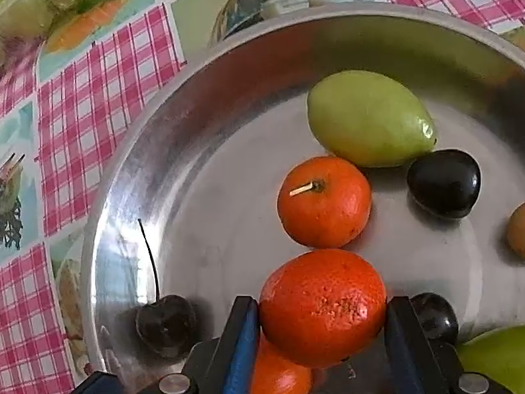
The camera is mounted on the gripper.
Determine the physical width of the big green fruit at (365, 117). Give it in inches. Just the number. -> 1.9
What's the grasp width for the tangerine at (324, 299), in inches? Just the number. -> 1.4
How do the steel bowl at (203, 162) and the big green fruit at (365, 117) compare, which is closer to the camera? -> big green fruit
